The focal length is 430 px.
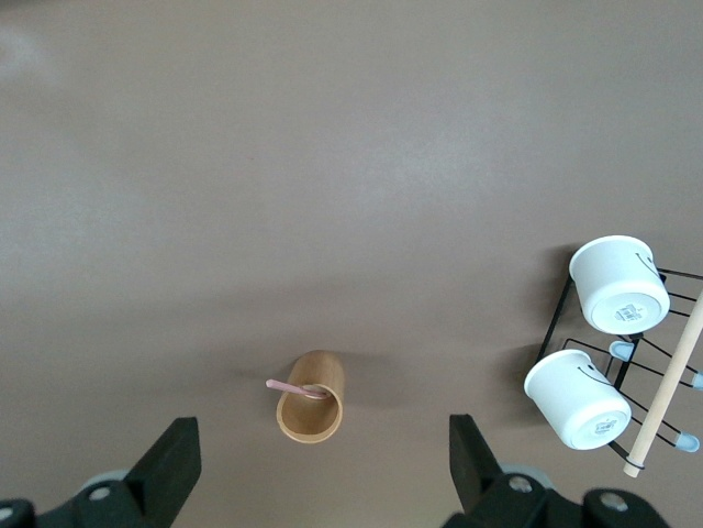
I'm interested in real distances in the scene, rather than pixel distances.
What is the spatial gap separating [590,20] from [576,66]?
0.203 ft

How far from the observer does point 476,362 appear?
2.094ft

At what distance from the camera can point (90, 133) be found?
1.988ft

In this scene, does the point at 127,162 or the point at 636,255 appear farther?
the point at 127,162

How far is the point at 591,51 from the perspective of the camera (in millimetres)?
581

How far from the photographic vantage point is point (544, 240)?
0.614 meters

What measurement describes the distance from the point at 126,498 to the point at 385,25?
62.4cm

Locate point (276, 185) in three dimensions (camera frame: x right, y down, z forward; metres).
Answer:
(-0.112, -0.115, 0.611)

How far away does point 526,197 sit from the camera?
1.993 feet

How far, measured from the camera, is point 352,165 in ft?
1.989

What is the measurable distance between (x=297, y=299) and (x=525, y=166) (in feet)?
1.250

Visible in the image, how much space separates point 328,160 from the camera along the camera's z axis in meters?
0.606

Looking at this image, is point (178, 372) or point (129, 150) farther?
point (178, 372)

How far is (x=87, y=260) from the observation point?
0.628 metres

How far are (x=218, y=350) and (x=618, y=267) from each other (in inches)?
21.61

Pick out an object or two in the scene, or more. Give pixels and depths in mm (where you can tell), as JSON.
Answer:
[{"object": "chopstick", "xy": [288, 387], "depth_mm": 511}, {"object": "wooden cup", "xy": [308, 402]}]

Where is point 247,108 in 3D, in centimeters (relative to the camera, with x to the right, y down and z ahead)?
(-15.1, -22.2, 59.9)

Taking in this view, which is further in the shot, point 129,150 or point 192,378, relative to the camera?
point 192,378
